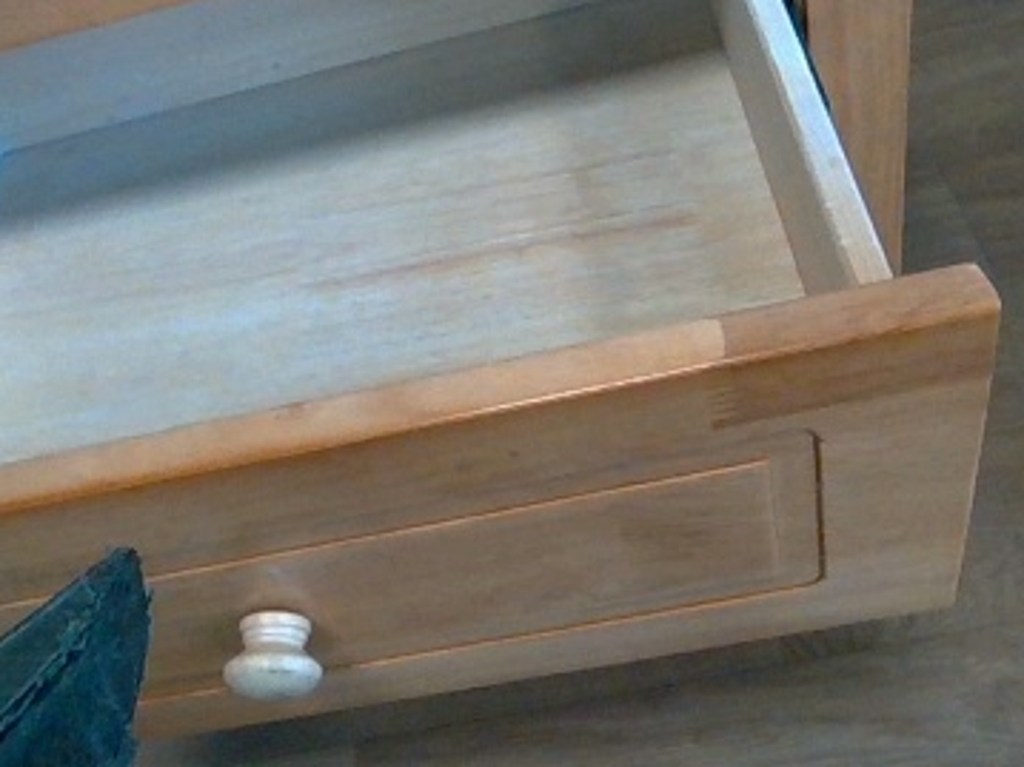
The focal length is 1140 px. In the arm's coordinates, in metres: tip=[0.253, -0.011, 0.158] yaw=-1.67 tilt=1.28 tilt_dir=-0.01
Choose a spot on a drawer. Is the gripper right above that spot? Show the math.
Drawer: pixel (357, 240)
Going straight down, the gripper lands: below the picture
Offset right in the picture ≈ -0.116 m
Offset up in the picture ≈ 0.264 m
Picture right, in the arm's axes = (cos(yaw), sin(yaw)) = (cos(-1.67), sin(-1.67)) = (-0.099, -0.995)
Picture up, in the arm's axes = (-sin(yaw), cos(yaw)) = (0.995, -0.099)
Move = offset right · picture right + offset up · picture up = -0.116 · (-0.099, -0.995) + 0.264 · (0.995, -0.099) = (0.274, 0.089) m
Target = tip + move = (0.253, -0.011) + (0.274, 0.089) = (0.527, 0.078) m
Distance to move = √(0.274² + 0.089²) = 0.288 m
Lined up (within 0.02 m)? 0.288 ≥ 0.02, so no
